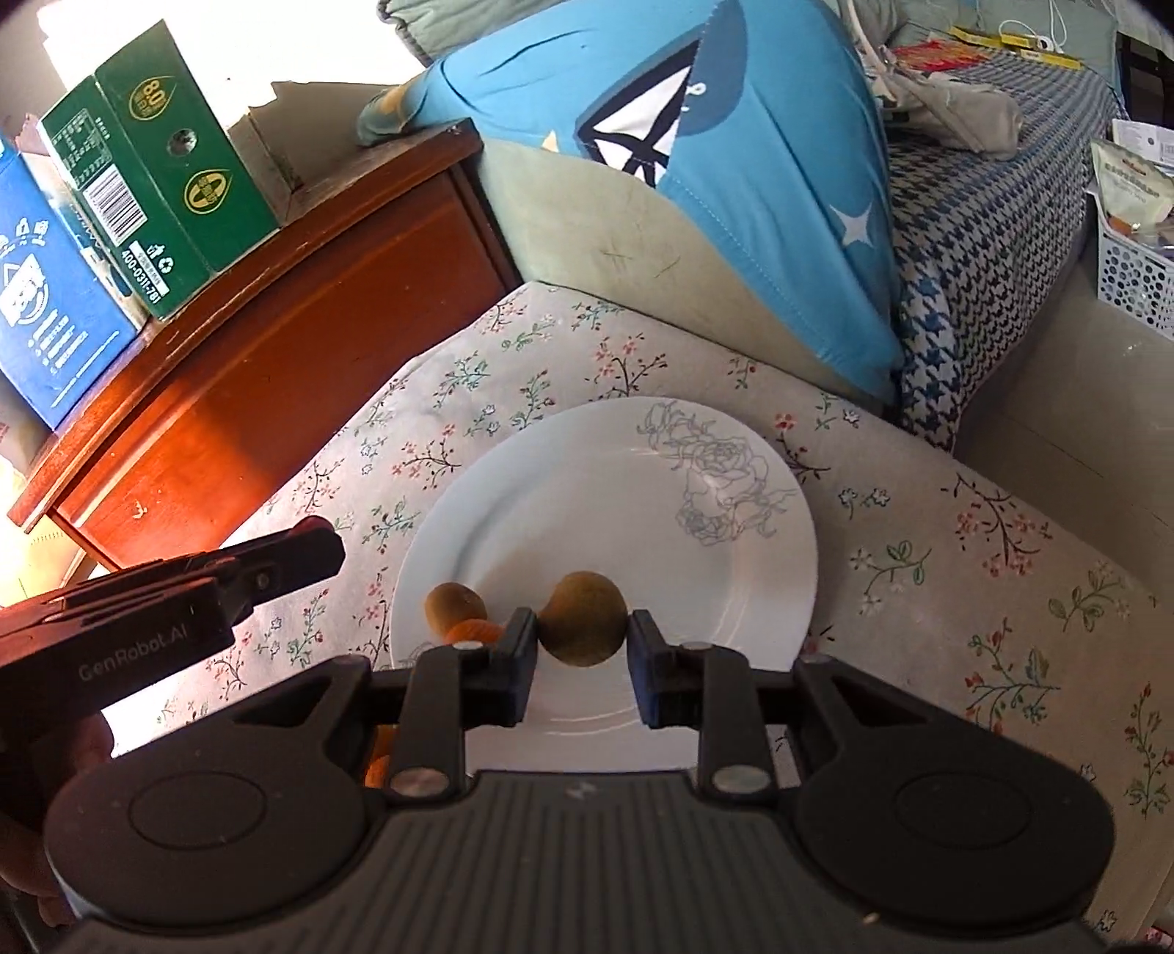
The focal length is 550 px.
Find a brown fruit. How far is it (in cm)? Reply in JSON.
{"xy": [585, 614], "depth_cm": 13.7}
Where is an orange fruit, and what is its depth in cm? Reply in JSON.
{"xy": [475, 627], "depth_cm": 22.0}
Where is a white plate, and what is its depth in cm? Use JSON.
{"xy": [658, 494], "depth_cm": 26.2}
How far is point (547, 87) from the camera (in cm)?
25.3
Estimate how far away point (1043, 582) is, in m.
0.163
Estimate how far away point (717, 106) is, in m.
0.185
